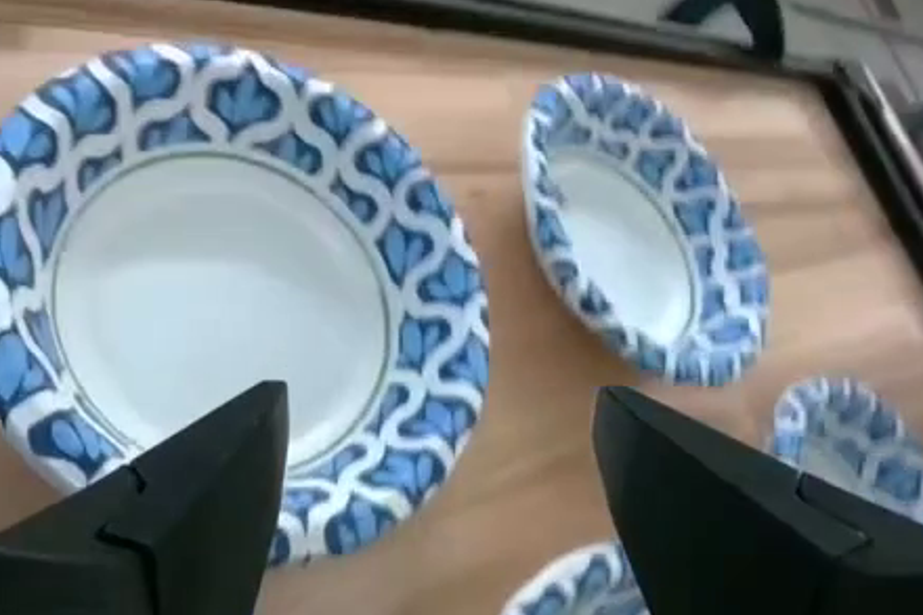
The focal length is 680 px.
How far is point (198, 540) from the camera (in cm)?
7.0
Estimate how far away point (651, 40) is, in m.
0.50
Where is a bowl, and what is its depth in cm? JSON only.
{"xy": [642, 238], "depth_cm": 41.6}
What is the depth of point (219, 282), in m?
0.27
